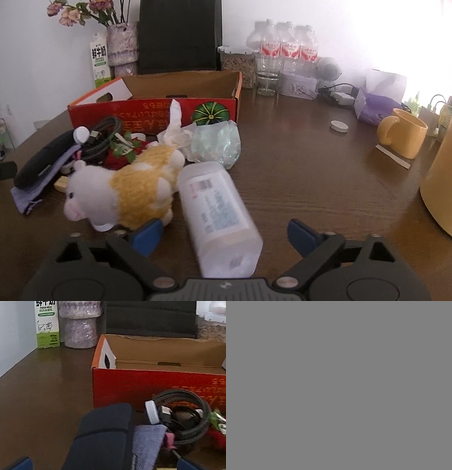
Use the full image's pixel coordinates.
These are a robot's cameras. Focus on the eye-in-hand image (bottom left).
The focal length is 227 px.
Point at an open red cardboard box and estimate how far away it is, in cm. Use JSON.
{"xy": [183, 384], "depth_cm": 31.4}
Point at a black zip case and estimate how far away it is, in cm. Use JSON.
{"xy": [98, 449], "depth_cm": 21.9}
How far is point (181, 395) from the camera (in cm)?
30.3
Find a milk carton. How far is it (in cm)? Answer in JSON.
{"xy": [46, 313], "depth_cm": 63.7}
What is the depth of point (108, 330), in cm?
63.0
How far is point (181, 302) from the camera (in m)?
0.559
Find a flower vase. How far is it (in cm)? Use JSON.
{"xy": [80, 308], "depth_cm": 59.6}
